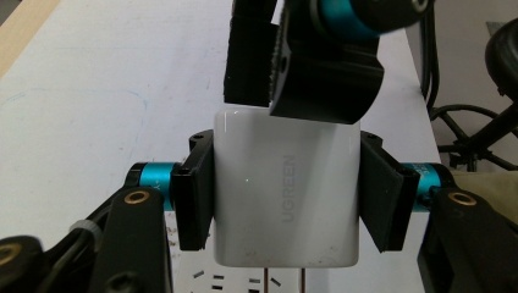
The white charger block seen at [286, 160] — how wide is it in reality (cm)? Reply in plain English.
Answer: The white charger block seen at [286, 160] measures 4.0 cm across.
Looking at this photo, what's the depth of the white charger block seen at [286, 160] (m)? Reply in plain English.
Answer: In camera coordinates, the white charger block seen at [286, 160] has a depth of 0.074 m.
